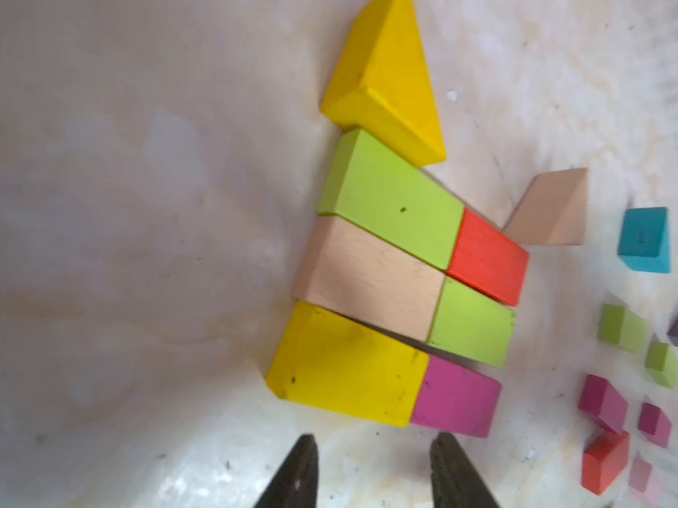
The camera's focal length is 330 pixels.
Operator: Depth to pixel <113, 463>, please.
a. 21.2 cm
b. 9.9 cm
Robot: b
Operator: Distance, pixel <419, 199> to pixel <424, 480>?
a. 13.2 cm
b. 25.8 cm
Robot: a
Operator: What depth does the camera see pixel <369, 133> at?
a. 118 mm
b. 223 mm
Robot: a
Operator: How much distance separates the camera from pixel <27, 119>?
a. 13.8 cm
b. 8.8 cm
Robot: b
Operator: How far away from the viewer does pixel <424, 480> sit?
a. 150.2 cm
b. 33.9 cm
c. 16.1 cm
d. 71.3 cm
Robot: c
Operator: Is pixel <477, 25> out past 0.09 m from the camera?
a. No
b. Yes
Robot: b
